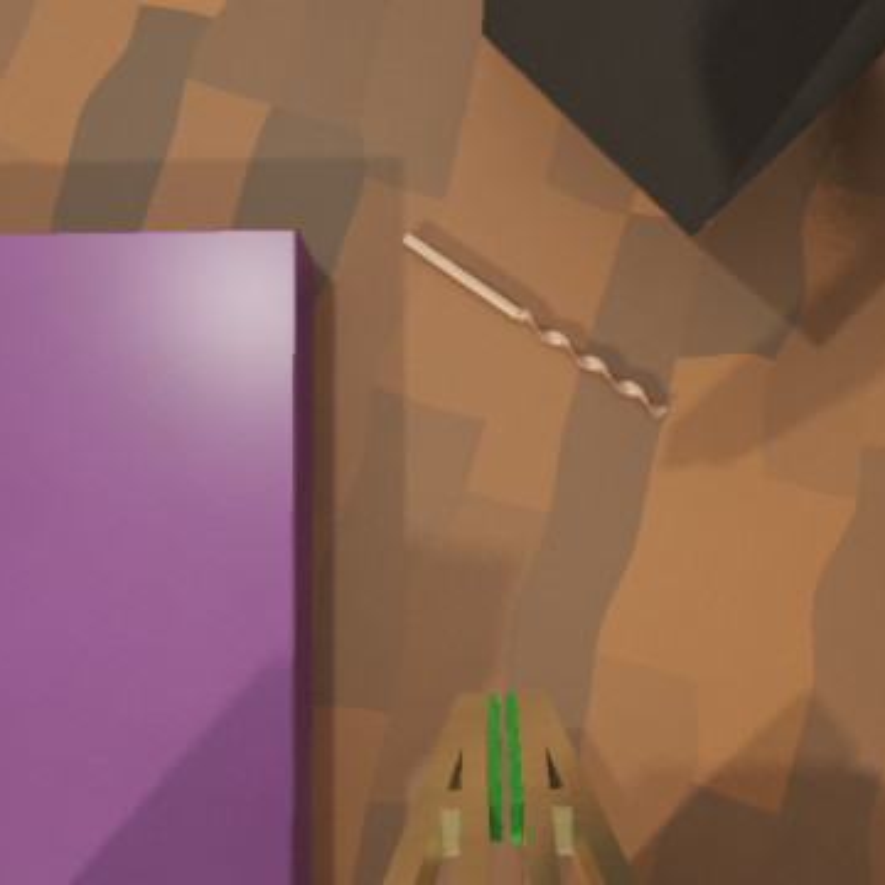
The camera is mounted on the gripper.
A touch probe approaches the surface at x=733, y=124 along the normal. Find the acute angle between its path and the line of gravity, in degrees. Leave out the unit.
90
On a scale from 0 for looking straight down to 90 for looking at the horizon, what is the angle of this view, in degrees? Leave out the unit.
7
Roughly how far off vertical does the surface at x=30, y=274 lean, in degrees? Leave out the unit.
90
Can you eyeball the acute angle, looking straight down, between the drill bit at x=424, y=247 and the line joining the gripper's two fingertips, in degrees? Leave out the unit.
37
